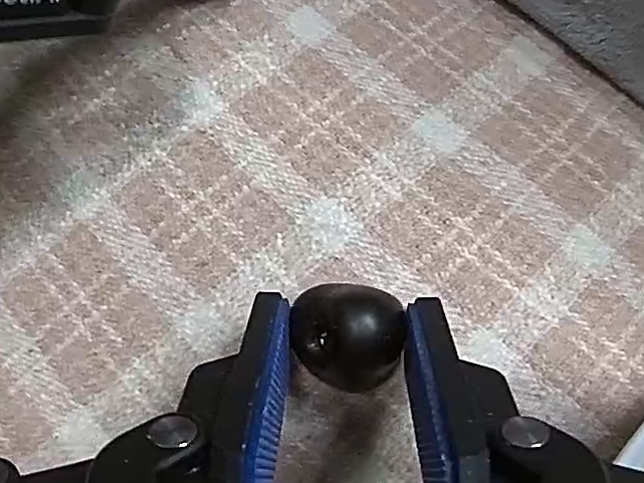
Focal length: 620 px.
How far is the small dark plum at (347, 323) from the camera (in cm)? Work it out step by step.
Actual size ≈ 2.2 cm
Edges: (347, 283), (347, 391)
Size in pixels = 391 − 283 = 108 px
Distance = focal length × actual size / size in pixels = 620 × 2.2 / 108 = 12.6 cm
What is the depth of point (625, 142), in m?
0.16
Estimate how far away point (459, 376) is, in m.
0.09
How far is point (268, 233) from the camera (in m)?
0.15
